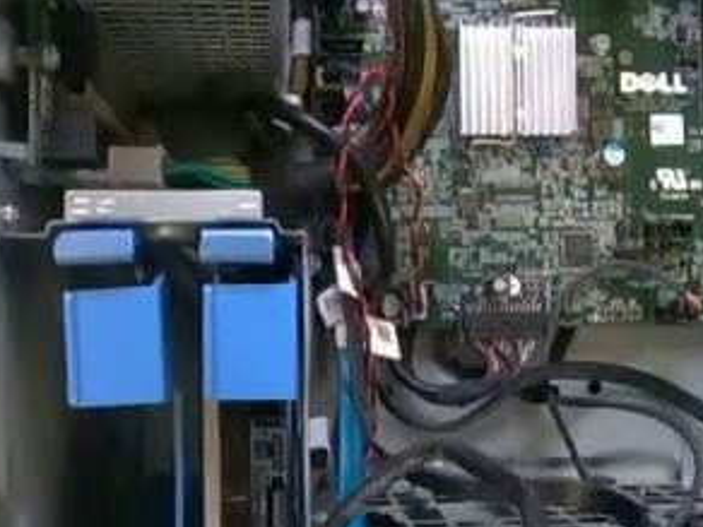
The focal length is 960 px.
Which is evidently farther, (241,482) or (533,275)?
(533,275)

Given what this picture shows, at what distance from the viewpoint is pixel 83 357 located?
0.21 m

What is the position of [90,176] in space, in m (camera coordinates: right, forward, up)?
(-0.070, 0.256, 0.023)

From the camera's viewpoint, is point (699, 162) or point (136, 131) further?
point (699, 162)

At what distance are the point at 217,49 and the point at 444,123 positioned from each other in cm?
10.6

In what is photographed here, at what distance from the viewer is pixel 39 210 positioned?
0.756ft

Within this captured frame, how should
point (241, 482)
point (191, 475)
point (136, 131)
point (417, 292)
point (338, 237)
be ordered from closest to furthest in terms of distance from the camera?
point (241, 482) → point (191, 475) → point (338, 237) → point (136, 131) → point (417, 292)

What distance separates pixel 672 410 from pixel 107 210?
25.3cm

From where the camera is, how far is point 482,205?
1.177ft

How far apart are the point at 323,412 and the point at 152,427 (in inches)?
3.86

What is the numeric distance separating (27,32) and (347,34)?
149 millimetres

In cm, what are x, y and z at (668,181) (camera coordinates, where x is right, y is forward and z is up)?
(12.1, 36.7, 3.1)

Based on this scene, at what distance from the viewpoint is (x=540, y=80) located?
0.36 meters

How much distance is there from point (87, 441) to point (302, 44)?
0.16 m

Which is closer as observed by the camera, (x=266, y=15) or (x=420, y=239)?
(x=266, y=15)

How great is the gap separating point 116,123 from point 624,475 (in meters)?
0.23

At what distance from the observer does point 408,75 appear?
296 mm

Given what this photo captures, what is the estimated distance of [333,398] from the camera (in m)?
0.28

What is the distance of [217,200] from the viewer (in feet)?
0.71

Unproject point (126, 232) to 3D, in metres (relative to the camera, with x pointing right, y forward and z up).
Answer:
(-0.051, 0.215, 0.007)

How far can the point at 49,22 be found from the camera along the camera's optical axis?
238 mm

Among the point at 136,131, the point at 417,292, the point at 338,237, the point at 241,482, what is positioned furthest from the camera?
the point at 417,292

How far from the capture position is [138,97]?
1.080 ft
